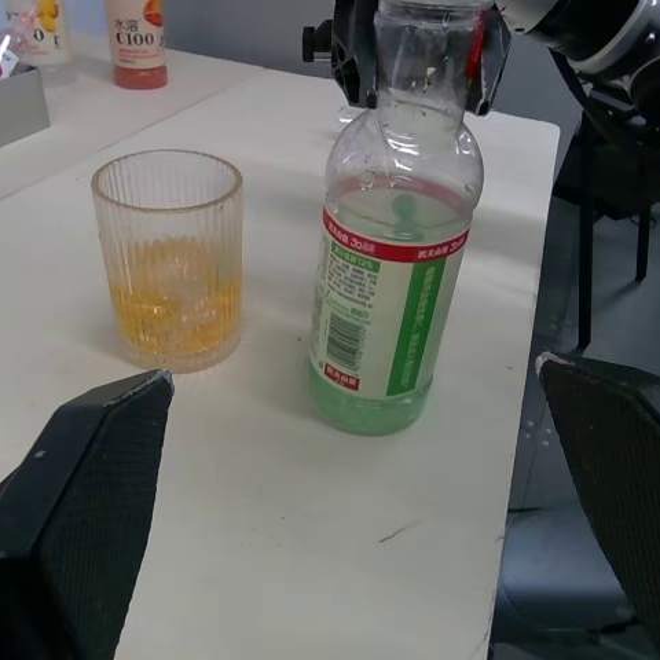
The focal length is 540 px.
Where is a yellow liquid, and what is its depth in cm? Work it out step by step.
Position in the image: (179, 301)
Endpoints: (114, 304), (239, 304)
Size in pixels = 239 - 114 = 125 px
Physical size ~ 6.2 cm
Depth = focal length * physical size / size in pixels = 540 * 6.2 / 125 = 26.8 cm
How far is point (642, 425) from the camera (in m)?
0.071
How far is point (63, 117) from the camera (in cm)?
54.6
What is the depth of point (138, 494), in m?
0.081
